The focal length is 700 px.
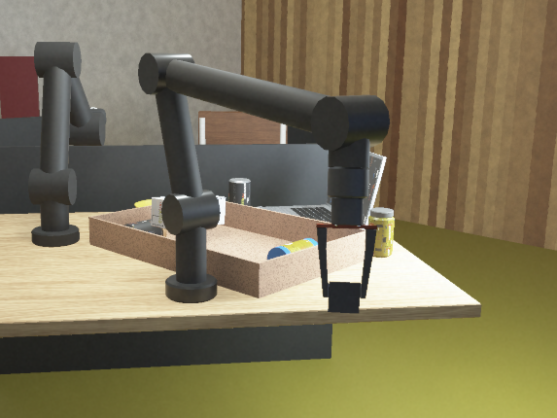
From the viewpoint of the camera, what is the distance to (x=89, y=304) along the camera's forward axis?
1385mm

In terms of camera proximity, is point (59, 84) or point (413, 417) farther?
point (413, 417)

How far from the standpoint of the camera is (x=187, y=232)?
1397mm

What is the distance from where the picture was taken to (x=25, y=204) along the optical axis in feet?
7.610

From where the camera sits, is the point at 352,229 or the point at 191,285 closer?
the point at 191,285

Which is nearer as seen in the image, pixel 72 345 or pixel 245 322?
pixel 245 322

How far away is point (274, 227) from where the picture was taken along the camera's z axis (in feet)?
6.317

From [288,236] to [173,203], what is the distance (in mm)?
572

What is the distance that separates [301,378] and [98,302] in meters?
1.237

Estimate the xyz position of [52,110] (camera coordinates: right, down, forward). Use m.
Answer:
(-0.587, -0.257, 1.806)

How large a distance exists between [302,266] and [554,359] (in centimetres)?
158.9

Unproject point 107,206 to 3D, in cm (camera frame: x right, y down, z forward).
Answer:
(-58.3, -0.9, 237.3)

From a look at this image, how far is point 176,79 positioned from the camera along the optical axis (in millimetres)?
1353

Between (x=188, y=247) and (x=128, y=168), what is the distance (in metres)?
1.033

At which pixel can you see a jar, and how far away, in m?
[383,230], 1.750 m

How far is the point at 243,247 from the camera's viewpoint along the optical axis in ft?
5.988

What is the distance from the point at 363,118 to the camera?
3.485 feet

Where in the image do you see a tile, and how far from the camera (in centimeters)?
(343,296), 110.9 centimeters

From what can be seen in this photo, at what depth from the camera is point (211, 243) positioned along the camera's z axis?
1856mm
